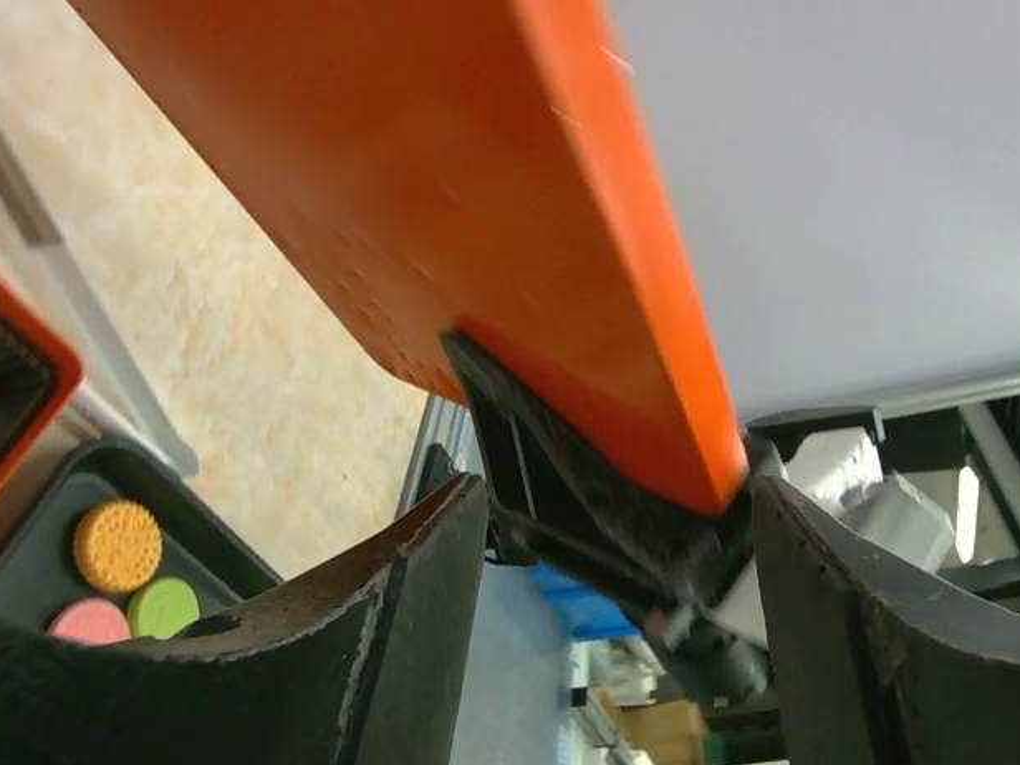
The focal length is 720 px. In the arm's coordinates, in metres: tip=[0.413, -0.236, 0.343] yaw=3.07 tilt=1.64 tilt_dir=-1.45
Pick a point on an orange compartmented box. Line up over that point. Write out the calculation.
Orange compartmented box: pixel (19, 363)
Where the gripper would land: left of the image
Error right in the image ~ -0.019 m (measured parallel to the ground, though from here the point appears right of the landing spot)
Error up in the image ~ 0.156 m
Image right, in the arm's axes = (cos(yaw), sin(yaw)) = (cos(3.07), sin(3.07)) = (-0.997, 0.072)
Image up, in the arm's axes = (-sin(yaw), cos(yaw)) = (-0.072, -0.997)
Move = error right * image right + error up * image up = -0.019 * (-0.997, 0.072) + 0.156 * (-0.072, -0.997) = (0.008, -0.157) m
Target = tip + move = (0.413, -0.236) + (0.008, -0.157) = (0.421, -0.393) m
Length of the move = sqrt(0.008**2 + (-0.157)**2) = 0.157 m
Lined up already (within 0.02 m)? 0.157 >= 0.02, so no
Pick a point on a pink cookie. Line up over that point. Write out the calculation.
Pink cookie: pixel (91, 621)
Where the gripper would land: left of the image
Error right in the image ~ 0.102 m
Error up in the image ~ 0.108 m
Image right, in the arm's axes = (cos(yaw), sin(yaw)) = (cos(3.07), sin(3.07)) = (-0.997, 0.072)
Image up, in the arm's axes = (-sin(yaw), cos(yaw)) = (-0.072, -0.997)
Move = error right * image right + error up * image up = 0.102 * (-0.997, 0.072) + 0.108 * (-0.072, -0.997) = (-0.109, -0.100) m
Target = tip + move = (0.413, -0.236) + (-0.109, -0.100) = (0.304, -0.336) m
Length of the move = sqrt((-0.109)**2 + (-0.100)**2) = 0.148 m
Lined up already (within 0.02 m)? 0.148 >= 0.02, so no
